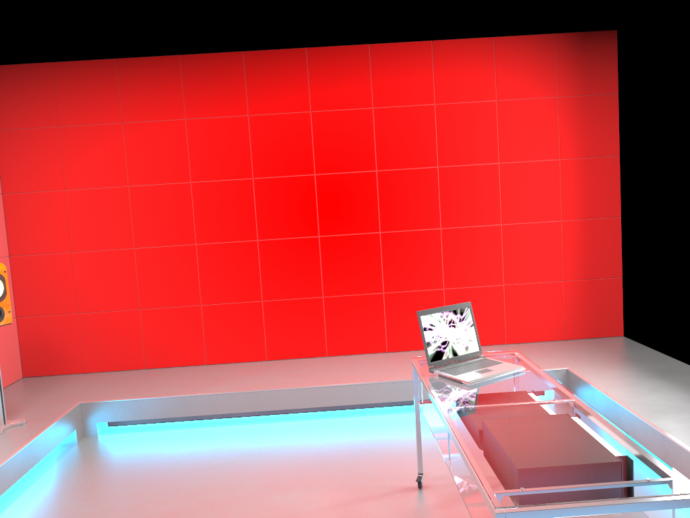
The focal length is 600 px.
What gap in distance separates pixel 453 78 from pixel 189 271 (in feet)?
8.65

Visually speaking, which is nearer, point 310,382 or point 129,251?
point 310,382

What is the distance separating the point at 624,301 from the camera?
495 cm

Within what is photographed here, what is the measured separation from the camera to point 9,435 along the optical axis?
3569mm

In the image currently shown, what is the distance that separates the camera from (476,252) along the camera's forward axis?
194 inches

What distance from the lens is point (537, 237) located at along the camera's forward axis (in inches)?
194

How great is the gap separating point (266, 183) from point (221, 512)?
262 cm

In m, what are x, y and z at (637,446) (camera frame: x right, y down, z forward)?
(0.90, 0.58, 1.85)

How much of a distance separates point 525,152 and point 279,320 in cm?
243

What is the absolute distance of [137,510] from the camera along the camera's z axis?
3.06 metres

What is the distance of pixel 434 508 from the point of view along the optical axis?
2.90 metres

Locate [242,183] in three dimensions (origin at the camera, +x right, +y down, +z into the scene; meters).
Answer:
(-0.82, -0.60, 4.81)

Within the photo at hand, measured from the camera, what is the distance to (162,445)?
392 cm

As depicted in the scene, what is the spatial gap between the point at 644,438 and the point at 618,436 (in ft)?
4.89

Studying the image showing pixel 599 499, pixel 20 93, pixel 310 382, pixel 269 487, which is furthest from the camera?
pixel 20 93

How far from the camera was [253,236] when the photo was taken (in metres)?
4.85

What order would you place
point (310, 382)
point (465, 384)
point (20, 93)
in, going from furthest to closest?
point (20, 93)
point (310, 382)
point (465, 384)

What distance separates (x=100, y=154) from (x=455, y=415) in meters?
3.75

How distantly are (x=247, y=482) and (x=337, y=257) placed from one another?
2.07 meters

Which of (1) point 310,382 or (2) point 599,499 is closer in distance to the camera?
(2) point 599,499

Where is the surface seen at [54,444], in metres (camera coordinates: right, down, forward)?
(-1.81, 1.16, 3.73)

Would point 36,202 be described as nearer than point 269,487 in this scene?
No

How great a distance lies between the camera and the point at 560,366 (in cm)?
426
